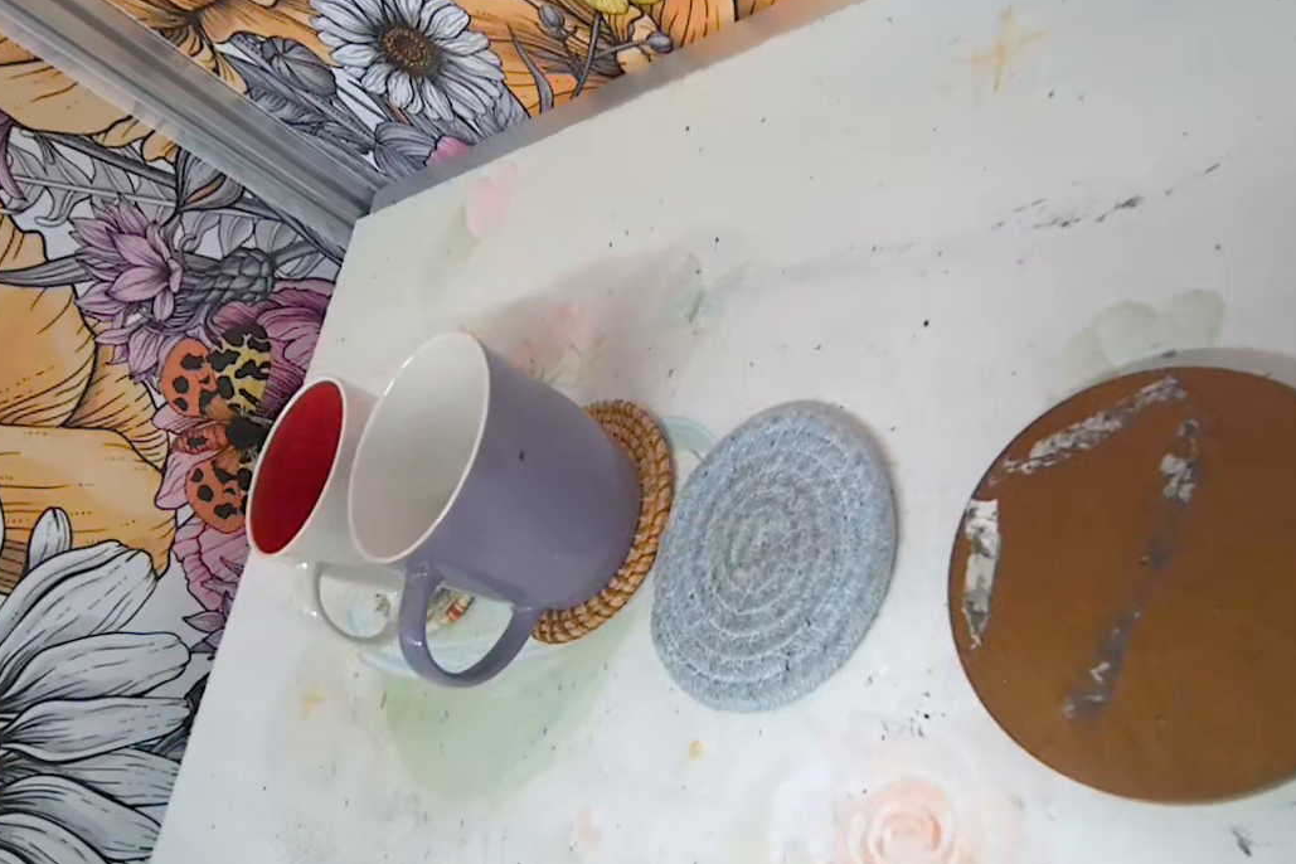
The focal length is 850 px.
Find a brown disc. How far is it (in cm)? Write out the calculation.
Location: (1178, 626)
Edge pixels: (1182, 368), (1182, 801)
Size in the image = 801 − 368 = 433 px
Real size ≈ 10.7 cm
Depth = focal length × real size / size in the image = 850 × 10.7 / 433 = 21.0 cm
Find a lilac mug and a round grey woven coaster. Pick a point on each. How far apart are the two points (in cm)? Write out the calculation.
Lilac mug: pixel (490, 480), depth ≈ 29.5 cm
Round grey woven coaster: pixel (775, 563), depth ≈ 30.6 cm
Gap across the image ≈ 10.4 cm
Depth gap = 30.6 − 29.5 = 1.1 cm
Straight-line distance = √(gap across the image² + depth gap²) = √(10.4² + 1.1²) = 10.5 cm
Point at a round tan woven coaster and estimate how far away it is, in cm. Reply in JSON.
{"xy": [632, 427], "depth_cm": 38.0}
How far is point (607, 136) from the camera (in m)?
0.472
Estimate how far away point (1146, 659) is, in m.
0.217
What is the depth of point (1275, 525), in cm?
20.7
